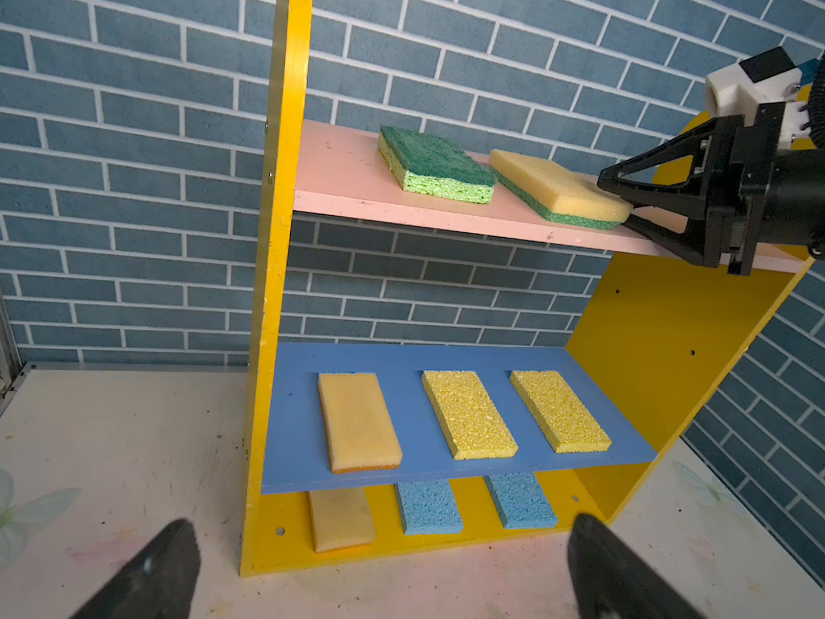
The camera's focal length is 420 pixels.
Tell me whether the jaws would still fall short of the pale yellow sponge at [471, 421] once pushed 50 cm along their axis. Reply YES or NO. NO.
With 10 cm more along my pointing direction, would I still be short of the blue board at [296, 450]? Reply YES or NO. YES.
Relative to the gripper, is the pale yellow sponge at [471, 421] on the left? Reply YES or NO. NO.
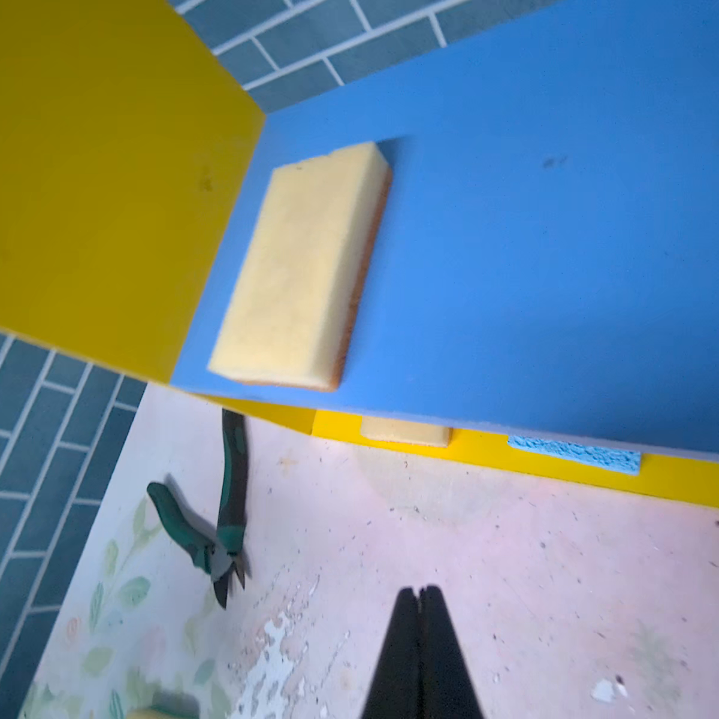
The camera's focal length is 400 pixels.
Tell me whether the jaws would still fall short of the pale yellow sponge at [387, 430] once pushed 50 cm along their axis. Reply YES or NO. NO.
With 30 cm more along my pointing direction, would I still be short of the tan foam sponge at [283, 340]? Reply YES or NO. NO.
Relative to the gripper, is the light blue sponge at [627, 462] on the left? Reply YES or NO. NO.
